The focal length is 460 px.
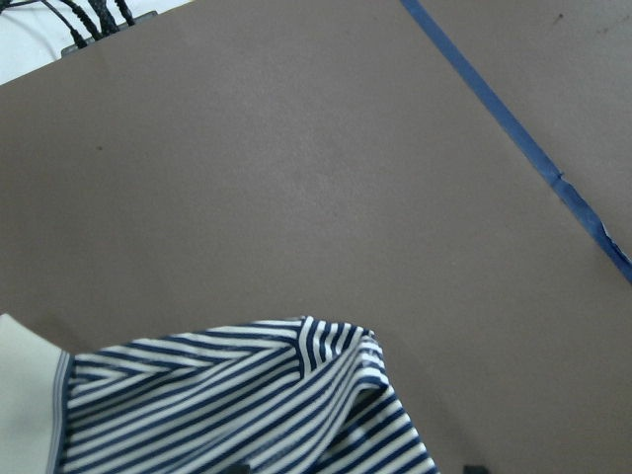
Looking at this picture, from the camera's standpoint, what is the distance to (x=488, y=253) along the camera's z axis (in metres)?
0.237

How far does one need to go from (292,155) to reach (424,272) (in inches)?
3.89

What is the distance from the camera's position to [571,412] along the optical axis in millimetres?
208

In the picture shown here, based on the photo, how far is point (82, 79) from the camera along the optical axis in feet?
0.948

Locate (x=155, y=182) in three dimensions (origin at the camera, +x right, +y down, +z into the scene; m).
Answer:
(-0.092, -0.030, 0.260)

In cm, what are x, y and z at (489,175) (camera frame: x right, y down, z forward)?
(9.5, -3.3, 25.3)

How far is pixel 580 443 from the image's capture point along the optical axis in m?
0.203

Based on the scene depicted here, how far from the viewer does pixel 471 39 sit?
0.943 feet

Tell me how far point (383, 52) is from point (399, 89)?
3.0cm

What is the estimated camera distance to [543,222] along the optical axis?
242mm

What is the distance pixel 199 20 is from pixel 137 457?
262mm

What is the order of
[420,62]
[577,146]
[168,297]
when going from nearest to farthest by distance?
1. [168,297]
2. [577,146]
3. [420,62]

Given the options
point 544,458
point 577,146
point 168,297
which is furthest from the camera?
point 577,146

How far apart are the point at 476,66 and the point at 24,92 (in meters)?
0.283

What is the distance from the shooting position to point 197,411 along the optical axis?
0.205m

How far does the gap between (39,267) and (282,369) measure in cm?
14.3

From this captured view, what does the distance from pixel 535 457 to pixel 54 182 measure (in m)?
0.286

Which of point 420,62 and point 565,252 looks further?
point 420,62

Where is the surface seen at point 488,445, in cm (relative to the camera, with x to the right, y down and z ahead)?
(7.7, 9.5, 20.5)

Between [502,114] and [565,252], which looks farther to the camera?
[502,114]

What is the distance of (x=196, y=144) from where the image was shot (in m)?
0.268

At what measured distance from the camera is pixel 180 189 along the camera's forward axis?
10.14 inches

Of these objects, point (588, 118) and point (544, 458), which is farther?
point (588, 118)
